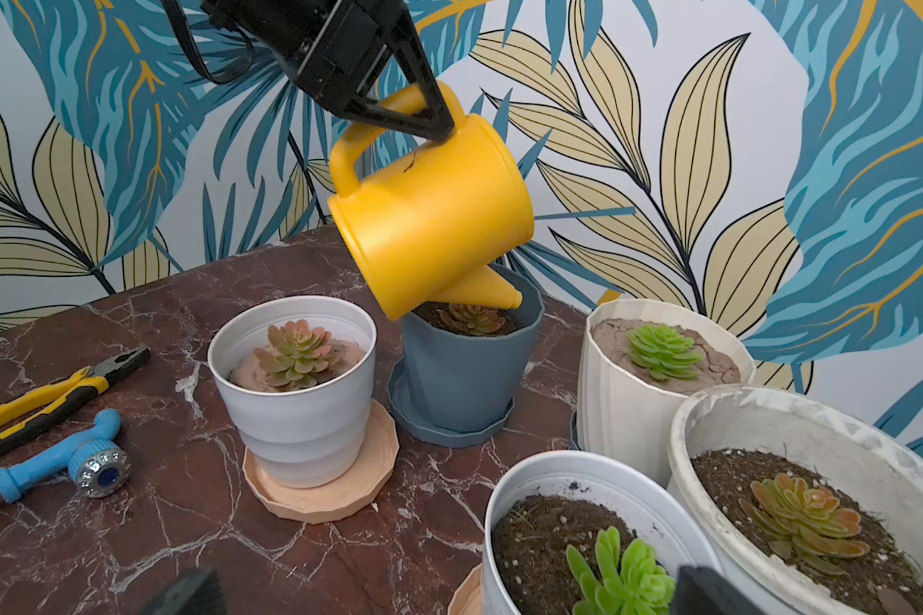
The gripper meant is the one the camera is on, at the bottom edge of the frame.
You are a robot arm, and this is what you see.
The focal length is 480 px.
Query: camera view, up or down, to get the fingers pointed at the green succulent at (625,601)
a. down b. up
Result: a
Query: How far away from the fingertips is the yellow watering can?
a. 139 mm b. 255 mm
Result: b
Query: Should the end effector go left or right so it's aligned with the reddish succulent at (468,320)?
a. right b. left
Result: a
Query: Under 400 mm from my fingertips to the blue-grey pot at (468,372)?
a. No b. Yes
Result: b
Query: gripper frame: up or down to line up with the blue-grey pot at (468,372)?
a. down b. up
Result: a
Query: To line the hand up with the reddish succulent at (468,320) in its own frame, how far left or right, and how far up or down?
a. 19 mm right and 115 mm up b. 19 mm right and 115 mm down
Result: b
